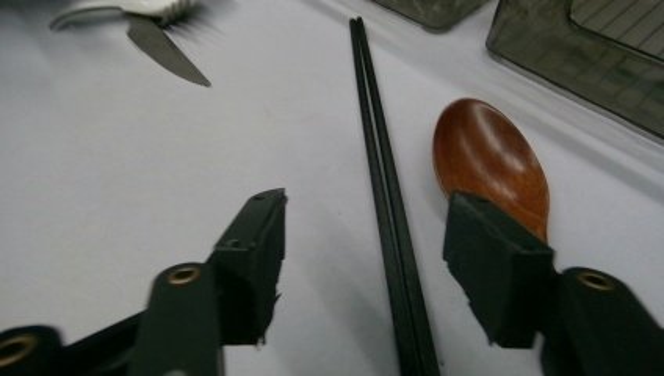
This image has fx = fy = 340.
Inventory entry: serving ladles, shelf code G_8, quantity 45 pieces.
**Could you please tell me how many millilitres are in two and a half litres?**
There are 2,500 millilitres in two and a half litres.

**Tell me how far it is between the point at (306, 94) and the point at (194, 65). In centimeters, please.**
The distance is about 8.3 centimetres.

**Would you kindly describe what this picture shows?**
A pair of dark chopsticks and a brown wooden spoon lie on a pale surface between black gripper fingers, with a metal blade at the upper left and smoky see-through containers at the upper right.

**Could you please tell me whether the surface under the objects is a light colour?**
Yes, it is light.

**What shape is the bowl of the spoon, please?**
Oval

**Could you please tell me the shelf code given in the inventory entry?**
G_8

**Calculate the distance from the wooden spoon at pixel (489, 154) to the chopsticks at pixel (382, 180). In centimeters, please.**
Around 4.5 centimetres.

